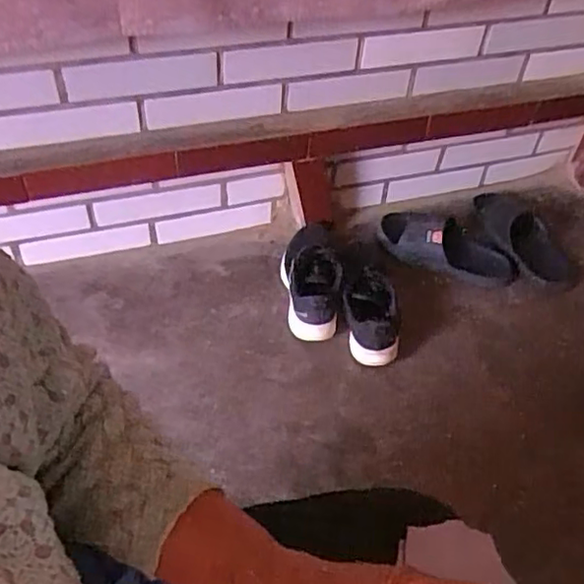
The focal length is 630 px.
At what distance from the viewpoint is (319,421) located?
3.371ft

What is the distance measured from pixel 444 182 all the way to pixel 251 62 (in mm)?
542

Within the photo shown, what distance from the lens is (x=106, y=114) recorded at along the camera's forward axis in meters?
0.991

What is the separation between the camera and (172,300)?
115.9 cm

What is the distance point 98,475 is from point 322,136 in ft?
2.836

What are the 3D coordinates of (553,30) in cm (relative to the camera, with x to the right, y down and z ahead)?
(48.6, -48.6, 114.9)

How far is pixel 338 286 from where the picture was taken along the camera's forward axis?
1132 mm

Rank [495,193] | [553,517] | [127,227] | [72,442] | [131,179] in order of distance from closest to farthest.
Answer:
[72,442] → [553,517] → [131,179] → [127,227] → [495,193]

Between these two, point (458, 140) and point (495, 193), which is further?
point (495, 193)

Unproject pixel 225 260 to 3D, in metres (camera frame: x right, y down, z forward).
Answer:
(-0.126, -0.059, 1.179)

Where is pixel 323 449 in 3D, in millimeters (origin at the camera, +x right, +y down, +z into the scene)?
(50, 249, 997)

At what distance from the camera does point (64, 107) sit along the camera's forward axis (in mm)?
961

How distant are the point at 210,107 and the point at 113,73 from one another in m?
0.162

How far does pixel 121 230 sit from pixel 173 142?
22.5cm

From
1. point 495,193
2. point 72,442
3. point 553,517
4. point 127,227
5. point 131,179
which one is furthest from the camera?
point 495,193

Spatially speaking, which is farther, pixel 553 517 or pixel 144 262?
pixel 144 262

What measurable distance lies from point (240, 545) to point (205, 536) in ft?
0.068

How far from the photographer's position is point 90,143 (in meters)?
1.005

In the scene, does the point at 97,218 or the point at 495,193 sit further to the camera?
the point at 495,193

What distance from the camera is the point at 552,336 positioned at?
115.9 cm

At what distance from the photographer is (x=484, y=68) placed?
1184 millimetres

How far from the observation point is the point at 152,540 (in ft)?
1.154

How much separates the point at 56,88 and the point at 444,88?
2.345 ft
